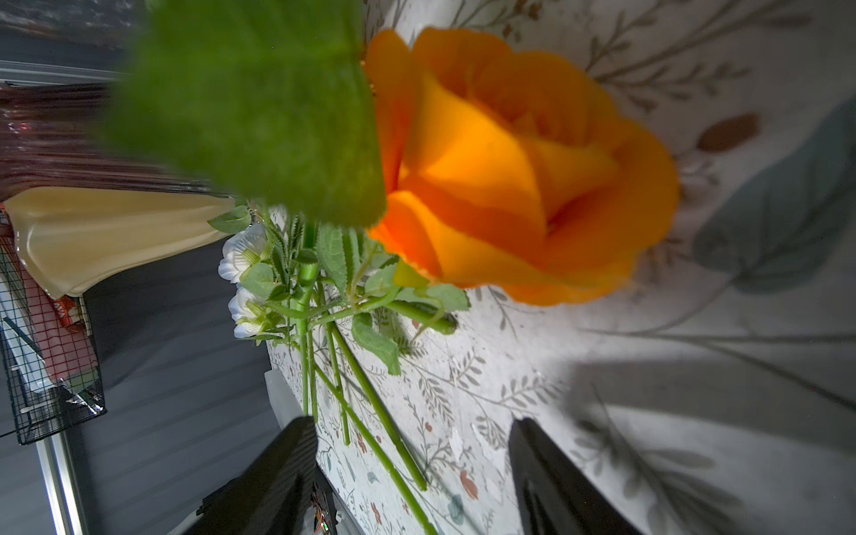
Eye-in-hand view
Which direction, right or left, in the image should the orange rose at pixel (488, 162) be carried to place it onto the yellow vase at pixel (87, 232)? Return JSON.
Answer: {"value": "left"}
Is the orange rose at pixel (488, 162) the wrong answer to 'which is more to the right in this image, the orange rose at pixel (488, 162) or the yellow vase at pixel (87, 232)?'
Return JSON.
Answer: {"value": "no"}
